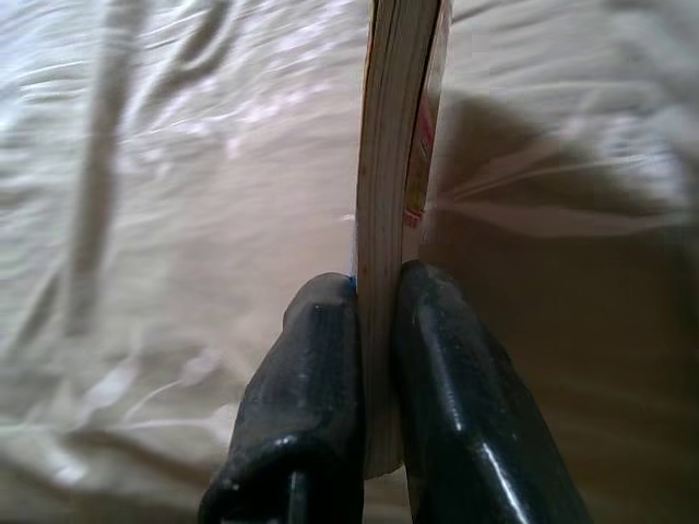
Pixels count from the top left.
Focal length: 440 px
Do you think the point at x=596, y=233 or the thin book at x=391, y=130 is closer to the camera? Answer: thin book at x=391, y=130
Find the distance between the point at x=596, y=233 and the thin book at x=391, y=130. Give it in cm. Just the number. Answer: 17.0
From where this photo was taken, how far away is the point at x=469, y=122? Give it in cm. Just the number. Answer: 24.9
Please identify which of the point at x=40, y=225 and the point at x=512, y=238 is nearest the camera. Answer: point at x=512, y=238
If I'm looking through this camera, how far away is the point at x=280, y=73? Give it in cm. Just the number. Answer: 32.4
